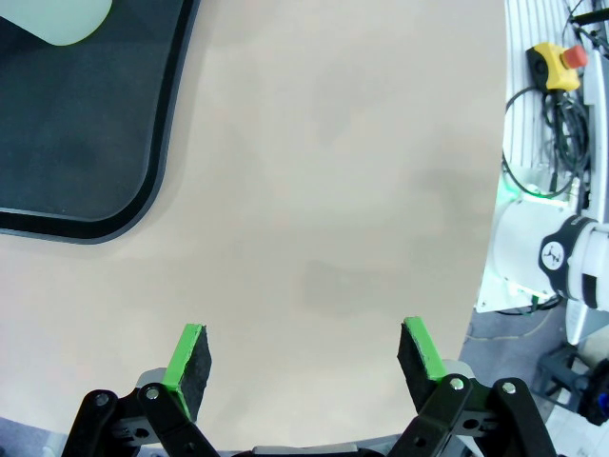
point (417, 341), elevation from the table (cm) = 16.1
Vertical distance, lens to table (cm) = 24.8
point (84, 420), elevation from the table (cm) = 17.3
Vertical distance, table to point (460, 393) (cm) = 18.9
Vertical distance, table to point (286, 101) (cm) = 0.0
